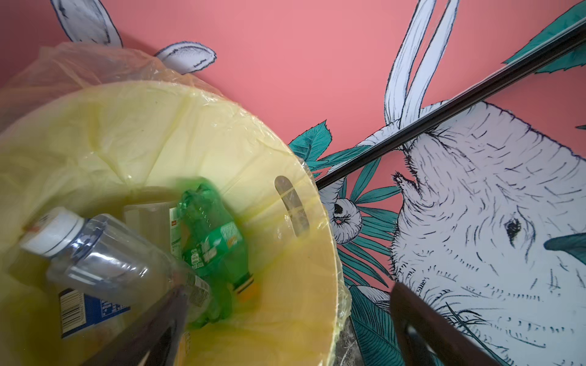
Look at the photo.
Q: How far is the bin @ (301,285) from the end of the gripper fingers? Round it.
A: Roughly 17 centimetres
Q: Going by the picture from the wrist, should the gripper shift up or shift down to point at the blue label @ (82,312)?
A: Down
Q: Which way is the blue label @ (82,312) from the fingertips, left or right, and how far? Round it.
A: Left by 19 centimetres
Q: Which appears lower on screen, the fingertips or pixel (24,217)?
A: The fingertips
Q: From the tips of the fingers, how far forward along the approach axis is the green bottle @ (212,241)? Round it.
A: Roughly 14 centimetres
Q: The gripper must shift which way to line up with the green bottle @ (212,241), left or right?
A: Left
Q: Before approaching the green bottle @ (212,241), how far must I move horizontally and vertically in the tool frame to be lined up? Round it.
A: Left by 9 centimetres / down by 10 centimetres
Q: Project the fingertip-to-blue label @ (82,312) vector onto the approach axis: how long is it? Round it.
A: Roughly 6 centimetres
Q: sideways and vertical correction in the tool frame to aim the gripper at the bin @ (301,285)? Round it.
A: Right by 2 centimetres / down by 13 centimetres
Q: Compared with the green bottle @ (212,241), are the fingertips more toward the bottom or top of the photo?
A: Bottom
